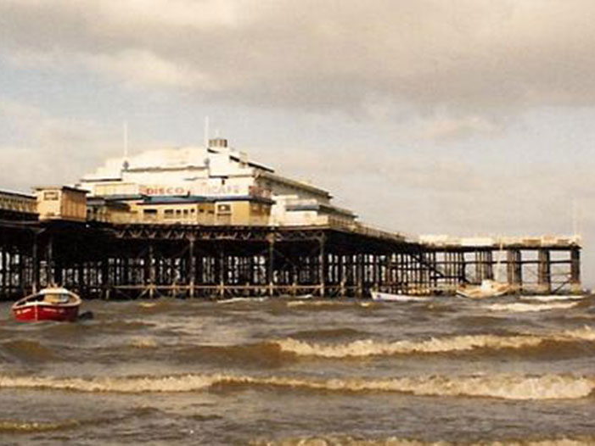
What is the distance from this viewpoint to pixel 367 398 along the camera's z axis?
20.3m

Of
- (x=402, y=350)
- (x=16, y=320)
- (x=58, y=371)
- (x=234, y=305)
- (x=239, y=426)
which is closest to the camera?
(x=239, y=426)

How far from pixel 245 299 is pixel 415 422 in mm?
62161

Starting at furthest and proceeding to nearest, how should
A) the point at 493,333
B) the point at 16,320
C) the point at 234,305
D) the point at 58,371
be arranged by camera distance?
the point at 234,305 > the point at 16,320 > the point at 493,333 > the point at 58,371

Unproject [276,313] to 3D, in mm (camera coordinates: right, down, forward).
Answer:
(-1188, 5070, 53586)

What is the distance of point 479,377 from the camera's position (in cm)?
2203

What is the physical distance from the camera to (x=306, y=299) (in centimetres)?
7525

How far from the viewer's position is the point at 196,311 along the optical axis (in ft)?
184

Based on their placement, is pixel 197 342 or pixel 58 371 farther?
pixel 197 342

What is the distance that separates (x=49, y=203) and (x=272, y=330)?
4106 centimetres

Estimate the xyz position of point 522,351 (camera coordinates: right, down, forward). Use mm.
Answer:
(6999, 4002, 29619)

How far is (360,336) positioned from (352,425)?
18.0 metres

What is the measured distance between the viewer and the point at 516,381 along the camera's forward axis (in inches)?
834

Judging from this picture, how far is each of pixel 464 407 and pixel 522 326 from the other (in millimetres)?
22530

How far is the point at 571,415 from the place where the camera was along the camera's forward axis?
697 inches

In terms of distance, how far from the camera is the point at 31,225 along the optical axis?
73683 mm

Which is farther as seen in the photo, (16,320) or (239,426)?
(16,320)

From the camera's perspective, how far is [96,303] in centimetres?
7430

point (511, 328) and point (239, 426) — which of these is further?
point (511, 328)

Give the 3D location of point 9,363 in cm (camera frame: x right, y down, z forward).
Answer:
(-817, 399, 2726)

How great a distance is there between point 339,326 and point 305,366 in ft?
46.5

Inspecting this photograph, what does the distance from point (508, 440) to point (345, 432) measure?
106 inches

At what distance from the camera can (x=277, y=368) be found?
25.9 m
